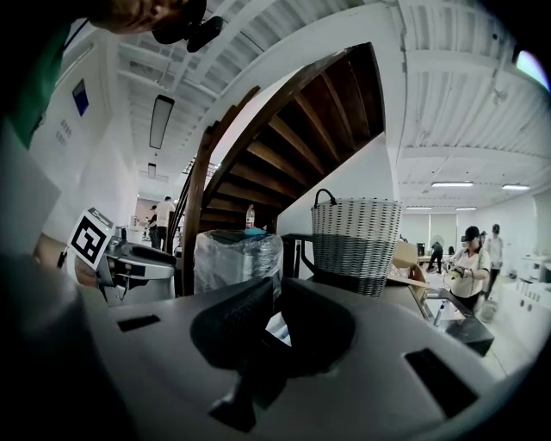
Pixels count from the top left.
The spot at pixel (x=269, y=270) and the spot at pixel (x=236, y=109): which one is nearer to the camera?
the spot at pixel (x=269, y=270)
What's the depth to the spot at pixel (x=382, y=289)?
40 cm
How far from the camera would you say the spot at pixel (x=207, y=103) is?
121 cm
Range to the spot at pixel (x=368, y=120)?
123 cm
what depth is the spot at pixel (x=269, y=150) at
123 cm
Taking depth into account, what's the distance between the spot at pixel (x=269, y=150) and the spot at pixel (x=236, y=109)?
55 cm
